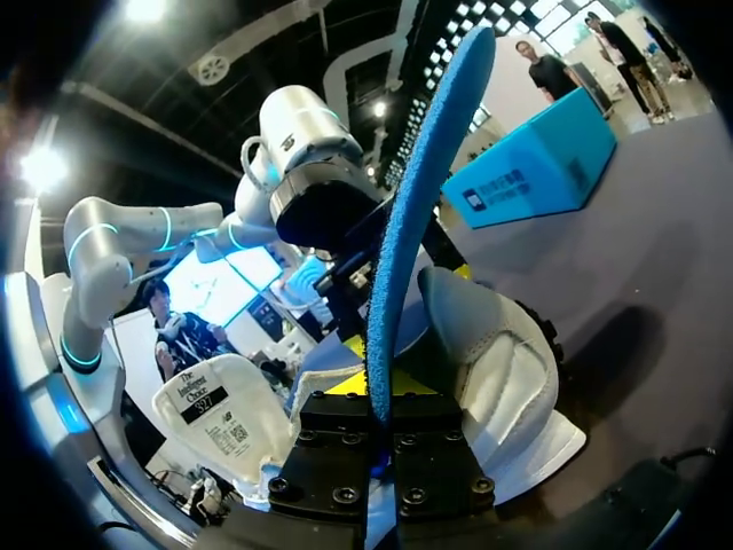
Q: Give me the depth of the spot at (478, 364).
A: approx. 8.8cm
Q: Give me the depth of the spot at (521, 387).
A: approx. 8.0cm
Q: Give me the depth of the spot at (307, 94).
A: approx. 23.3cm
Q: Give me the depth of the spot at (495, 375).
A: approx. 8.3cm
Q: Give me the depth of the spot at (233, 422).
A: approx. 11.2cm
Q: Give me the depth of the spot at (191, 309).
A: approx. 141.5cm
